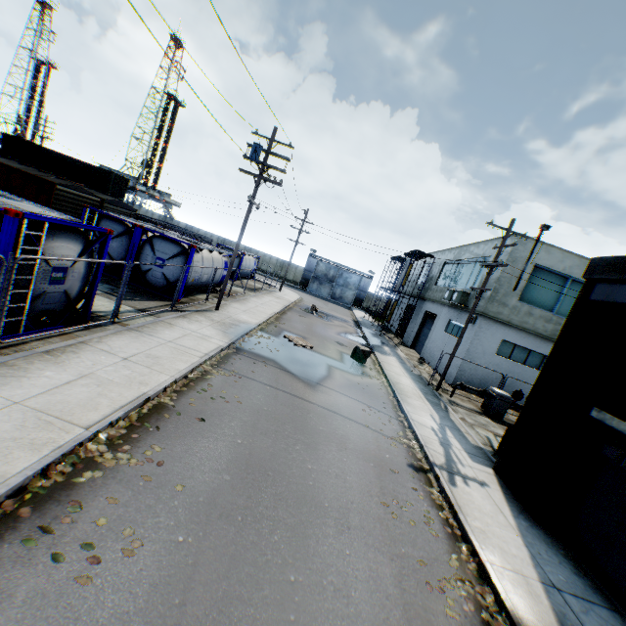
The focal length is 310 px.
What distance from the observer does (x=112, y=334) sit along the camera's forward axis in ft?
31.8

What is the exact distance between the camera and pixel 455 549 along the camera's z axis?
629 centimetres

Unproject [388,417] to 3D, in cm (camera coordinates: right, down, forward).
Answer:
(286, 393, 1180)

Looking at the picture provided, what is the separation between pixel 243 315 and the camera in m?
18.4

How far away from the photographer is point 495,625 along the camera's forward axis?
4.94 meters

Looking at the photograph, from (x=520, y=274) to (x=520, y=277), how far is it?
0.57 ft

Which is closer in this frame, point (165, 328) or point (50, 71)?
point (165, 328)

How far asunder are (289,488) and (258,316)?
46.3 ft

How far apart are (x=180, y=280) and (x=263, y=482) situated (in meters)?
10.4

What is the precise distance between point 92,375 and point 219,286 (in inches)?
609

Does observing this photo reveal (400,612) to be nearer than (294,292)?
Yes

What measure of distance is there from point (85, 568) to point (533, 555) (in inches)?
324

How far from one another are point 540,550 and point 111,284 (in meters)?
17.9

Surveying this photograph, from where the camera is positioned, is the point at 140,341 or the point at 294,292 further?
the point at 294,292

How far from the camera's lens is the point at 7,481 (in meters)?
4.18

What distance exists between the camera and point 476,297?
1689 cm

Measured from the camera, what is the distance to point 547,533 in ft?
25.1

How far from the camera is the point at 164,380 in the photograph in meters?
8.12

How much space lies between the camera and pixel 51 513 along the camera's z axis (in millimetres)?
4199

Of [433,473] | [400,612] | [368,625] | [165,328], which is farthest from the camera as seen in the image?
[165,328]

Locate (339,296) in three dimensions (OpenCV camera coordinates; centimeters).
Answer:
(466, -279, 5419)

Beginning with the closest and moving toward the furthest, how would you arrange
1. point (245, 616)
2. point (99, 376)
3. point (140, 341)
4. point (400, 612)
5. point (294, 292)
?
point (245, 616)
point (400, 612)
point (99, 376)
point (140, 341)
point (294, 292)

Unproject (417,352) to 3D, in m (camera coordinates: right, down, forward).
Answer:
(9.56, 3.63, 28.72)
